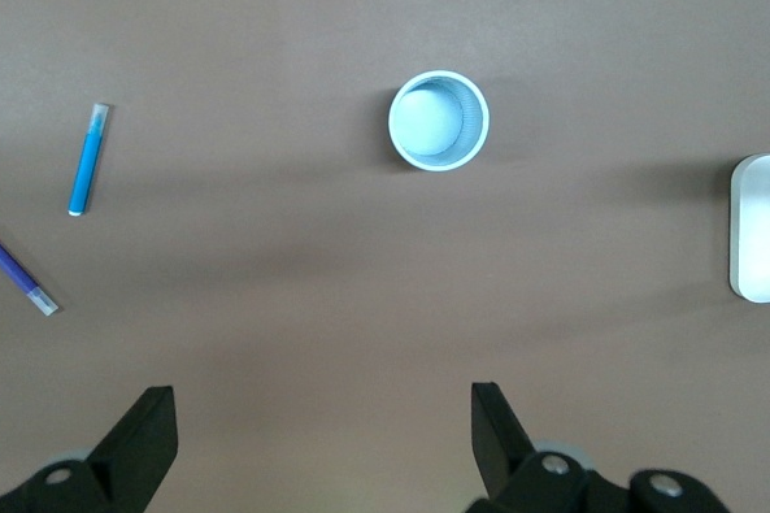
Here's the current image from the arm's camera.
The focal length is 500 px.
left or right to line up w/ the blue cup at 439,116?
right
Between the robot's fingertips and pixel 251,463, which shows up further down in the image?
pixel 251,463
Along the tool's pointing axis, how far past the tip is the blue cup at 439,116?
39.2cm
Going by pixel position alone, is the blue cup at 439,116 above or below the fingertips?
above
